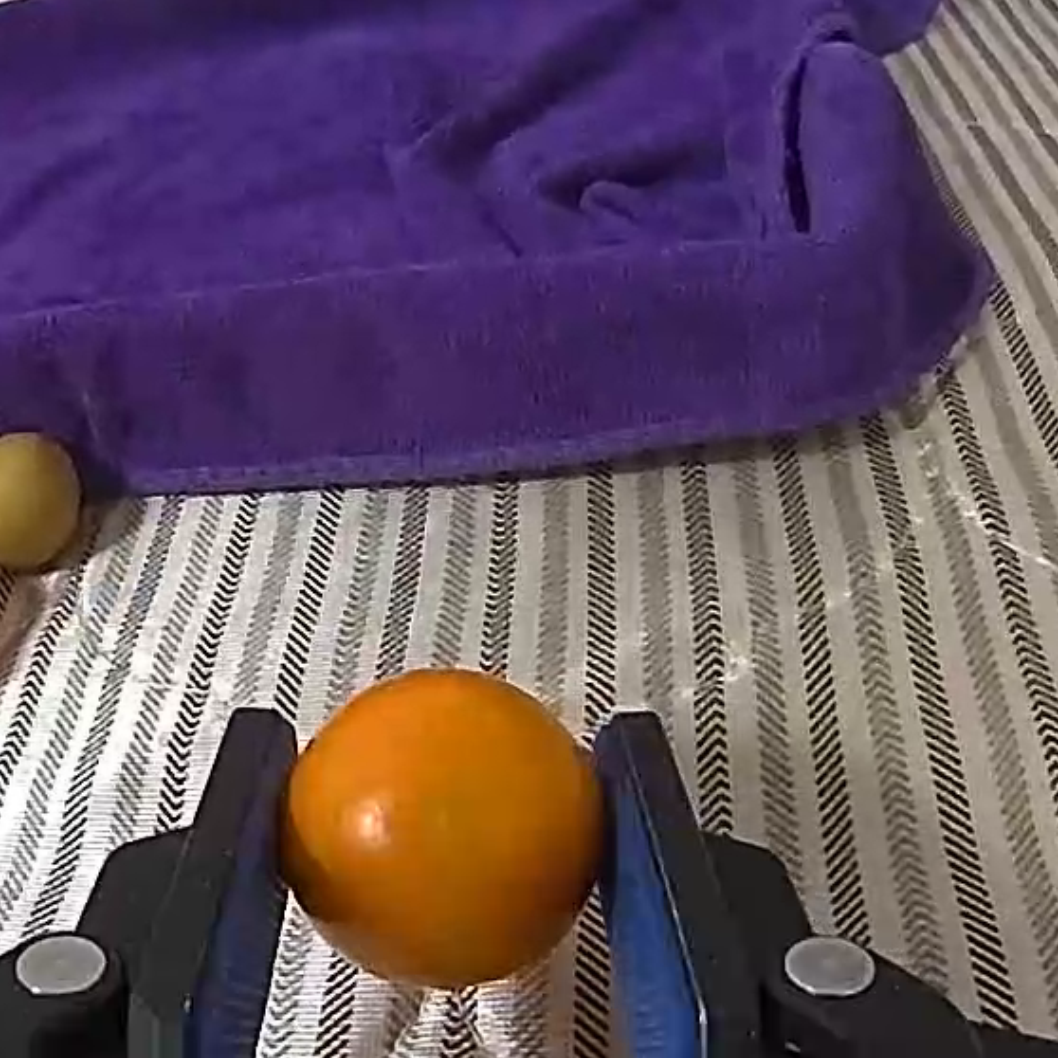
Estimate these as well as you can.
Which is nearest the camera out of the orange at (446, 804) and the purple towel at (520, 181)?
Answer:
Should be the orange.
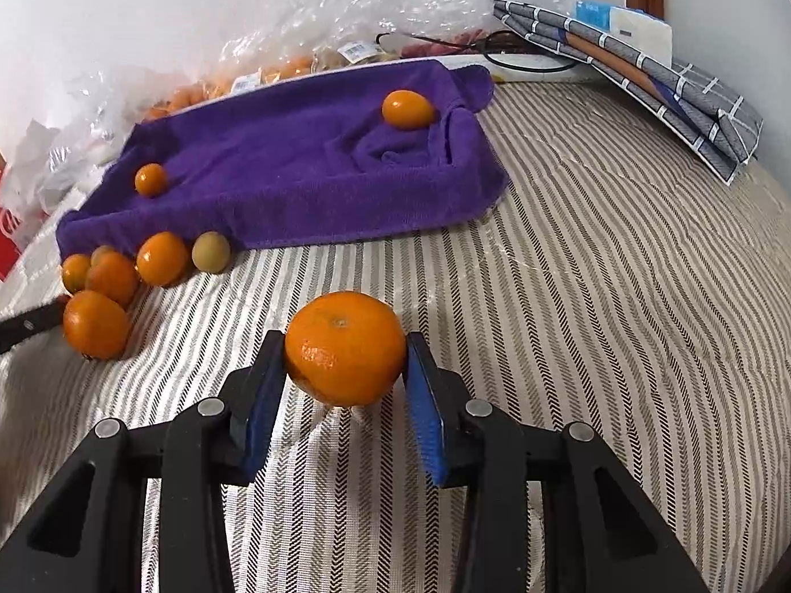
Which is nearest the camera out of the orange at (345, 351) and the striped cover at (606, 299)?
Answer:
Should be the orange.
